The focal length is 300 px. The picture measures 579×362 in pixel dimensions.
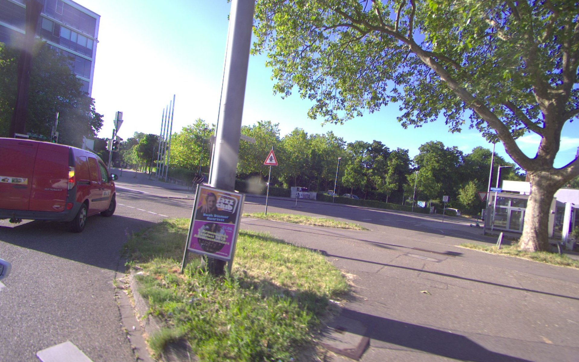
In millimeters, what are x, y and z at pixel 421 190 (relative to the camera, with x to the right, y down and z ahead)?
(23756, 258, 54026)

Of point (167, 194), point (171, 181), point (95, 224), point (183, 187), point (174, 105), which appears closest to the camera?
point (95, 224)

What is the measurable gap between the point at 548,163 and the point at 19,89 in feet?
157

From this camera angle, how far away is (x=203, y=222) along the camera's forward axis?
3.97 metres

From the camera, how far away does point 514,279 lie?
6697 mm

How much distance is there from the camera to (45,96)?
3877 cm

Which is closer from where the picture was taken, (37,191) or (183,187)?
(37,191)

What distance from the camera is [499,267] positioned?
7.97 metres

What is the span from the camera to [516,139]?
12.2 meters

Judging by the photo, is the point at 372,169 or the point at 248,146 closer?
the point at 248,146

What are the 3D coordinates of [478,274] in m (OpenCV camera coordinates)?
(4.24, 1.87, 6.73)

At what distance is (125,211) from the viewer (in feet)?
35.1

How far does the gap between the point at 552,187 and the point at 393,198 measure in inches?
2417

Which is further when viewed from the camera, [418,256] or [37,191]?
[418,256]

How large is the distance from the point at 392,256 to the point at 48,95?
45.9 meters

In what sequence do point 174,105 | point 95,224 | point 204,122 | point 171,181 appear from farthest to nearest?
1. point 204,122
2. point 171,181
3. point 174,105
4. point 95,224

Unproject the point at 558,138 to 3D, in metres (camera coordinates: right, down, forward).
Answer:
(10.25, -1.87, 11.38)

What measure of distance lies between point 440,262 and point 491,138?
8.43 meters

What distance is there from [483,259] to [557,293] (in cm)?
354

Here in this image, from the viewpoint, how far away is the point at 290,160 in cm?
5838

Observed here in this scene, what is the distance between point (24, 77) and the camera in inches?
1339

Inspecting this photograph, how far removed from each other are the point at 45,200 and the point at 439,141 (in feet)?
252

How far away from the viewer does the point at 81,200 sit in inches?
240
